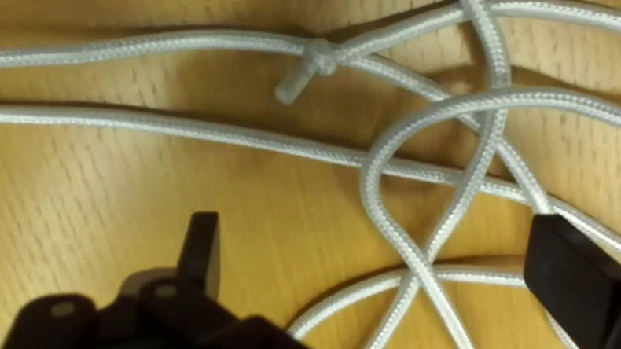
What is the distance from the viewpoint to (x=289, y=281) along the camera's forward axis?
21.8 centimetres

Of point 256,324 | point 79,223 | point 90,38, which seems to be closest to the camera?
point 256,324

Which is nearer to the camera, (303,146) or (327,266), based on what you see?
(303,146)

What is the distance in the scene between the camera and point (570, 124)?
20.3 cm

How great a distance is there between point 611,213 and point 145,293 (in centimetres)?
17.5

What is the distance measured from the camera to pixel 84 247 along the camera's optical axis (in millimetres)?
206

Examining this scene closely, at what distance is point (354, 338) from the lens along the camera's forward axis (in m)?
0.230

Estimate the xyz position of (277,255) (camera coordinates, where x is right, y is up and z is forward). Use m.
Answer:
(-0.013, -0.030, 0.213)

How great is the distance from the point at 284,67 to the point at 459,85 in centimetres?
5.8

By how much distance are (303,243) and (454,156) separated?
0.062 m

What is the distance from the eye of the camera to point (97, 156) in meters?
0.193

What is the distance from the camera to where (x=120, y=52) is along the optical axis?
0.173 metres

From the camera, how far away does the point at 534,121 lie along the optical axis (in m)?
0.202

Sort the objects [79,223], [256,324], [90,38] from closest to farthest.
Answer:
[256,324]
[90,38]
[79,223]

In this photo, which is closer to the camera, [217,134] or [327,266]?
[217,134]

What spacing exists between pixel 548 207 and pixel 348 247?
6.9 cm

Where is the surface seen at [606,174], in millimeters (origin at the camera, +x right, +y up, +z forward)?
(103, 0, 211)

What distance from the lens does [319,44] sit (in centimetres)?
18.0

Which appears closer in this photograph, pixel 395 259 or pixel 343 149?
pixel 343 149

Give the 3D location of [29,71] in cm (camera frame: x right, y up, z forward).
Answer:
(-9.1, 3.3, 18.0)

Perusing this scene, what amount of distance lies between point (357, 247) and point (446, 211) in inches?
1.36

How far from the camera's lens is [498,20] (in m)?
0.188
